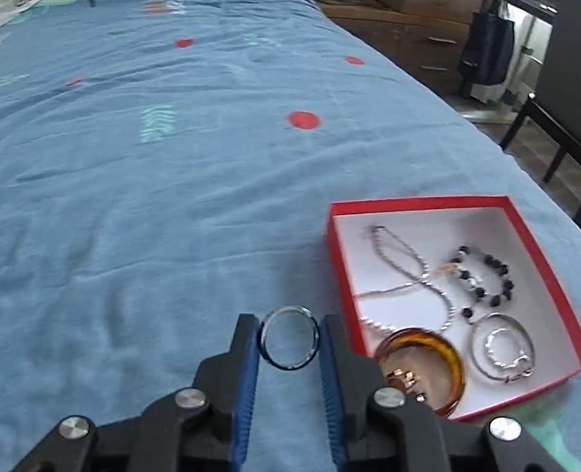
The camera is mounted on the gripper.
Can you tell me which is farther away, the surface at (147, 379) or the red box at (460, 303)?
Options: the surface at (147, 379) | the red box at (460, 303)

the red box at (460, 303)

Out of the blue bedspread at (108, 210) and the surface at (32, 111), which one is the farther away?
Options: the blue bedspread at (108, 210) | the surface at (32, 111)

the surface at (32, 111)

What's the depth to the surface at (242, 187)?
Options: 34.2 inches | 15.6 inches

15.6 inches

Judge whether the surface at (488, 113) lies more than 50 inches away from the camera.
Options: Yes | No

Yes

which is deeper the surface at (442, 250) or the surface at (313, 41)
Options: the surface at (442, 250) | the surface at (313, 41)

the surface at (313, 41)

